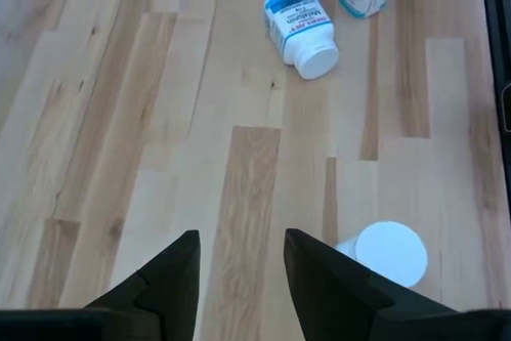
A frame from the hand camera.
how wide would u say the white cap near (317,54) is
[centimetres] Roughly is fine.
~4 cm.
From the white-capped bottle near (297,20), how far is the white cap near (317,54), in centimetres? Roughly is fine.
~4 cm.
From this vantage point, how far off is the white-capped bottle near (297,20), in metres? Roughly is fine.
~0.31 m.
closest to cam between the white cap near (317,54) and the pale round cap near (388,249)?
The pale round cap.
